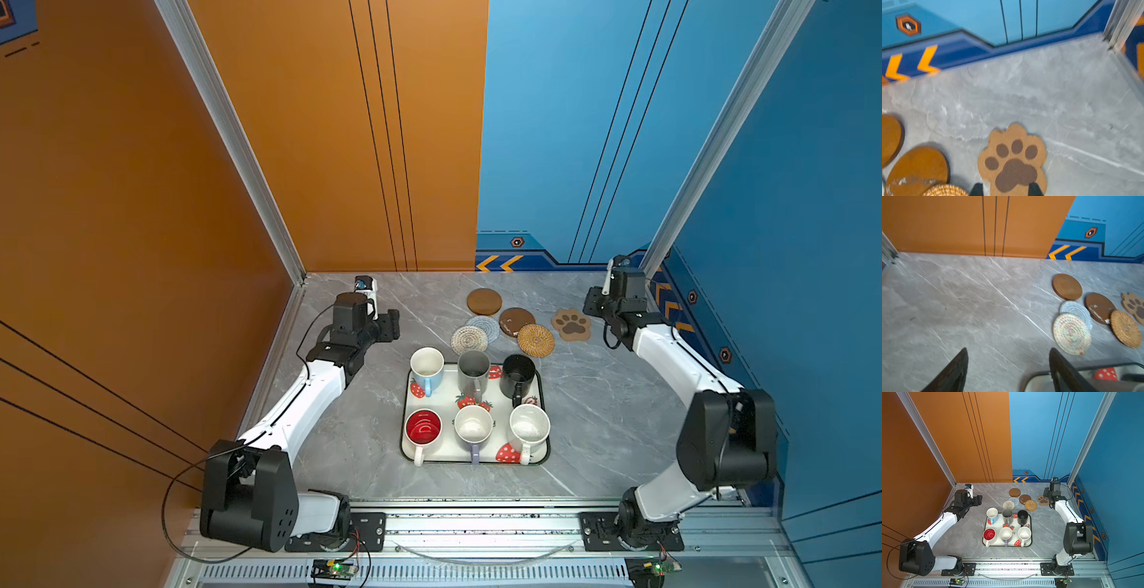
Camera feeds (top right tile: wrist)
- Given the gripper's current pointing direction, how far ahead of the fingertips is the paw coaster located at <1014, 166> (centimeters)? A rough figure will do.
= 14
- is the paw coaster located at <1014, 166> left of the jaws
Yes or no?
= No.
